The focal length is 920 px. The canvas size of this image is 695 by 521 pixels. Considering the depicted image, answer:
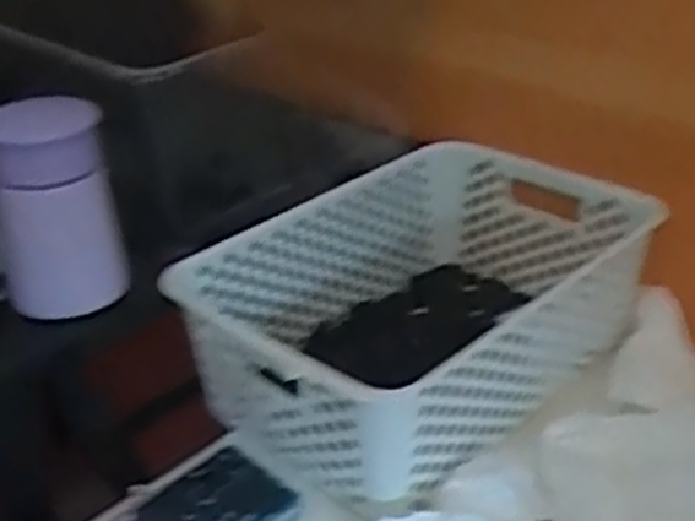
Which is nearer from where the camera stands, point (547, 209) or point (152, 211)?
point (152, 211)

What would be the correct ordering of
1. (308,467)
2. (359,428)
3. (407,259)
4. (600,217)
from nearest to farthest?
(359,428), (308,467), (600,217), (407,259)

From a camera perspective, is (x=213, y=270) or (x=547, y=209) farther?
(x=547, y=209)

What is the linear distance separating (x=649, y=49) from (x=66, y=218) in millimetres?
582

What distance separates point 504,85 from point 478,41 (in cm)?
5.5

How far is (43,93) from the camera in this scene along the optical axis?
0.601 metres

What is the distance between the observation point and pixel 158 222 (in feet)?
2.096

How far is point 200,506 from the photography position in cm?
57.1

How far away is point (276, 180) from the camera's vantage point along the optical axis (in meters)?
0.815

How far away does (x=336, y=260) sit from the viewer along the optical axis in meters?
0.731

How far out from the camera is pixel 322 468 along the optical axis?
55.9 cm

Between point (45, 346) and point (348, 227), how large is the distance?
25.8 centimetres

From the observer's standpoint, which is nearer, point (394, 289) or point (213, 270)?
point (213, 270)

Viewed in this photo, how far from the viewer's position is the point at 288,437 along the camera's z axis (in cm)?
57.4

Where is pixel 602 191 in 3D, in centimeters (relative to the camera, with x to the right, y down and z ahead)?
(19.7, -5.3, 71.5)

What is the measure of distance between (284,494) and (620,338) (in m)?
0.281

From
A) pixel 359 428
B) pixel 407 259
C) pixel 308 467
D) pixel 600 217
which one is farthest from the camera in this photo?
pixel 407 259

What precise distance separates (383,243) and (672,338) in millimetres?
239

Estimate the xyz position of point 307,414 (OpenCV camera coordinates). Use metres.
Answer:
(-0.024, 0.092, 0.546)

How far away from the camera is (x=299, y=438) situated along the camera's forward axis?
565 mm

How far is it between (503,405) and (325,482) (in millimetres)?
123

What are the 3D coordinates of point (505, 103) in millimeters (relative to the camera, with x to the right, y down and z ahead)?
(152, -151, 886)

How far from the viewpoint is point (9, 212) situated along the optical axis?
0.570 meters
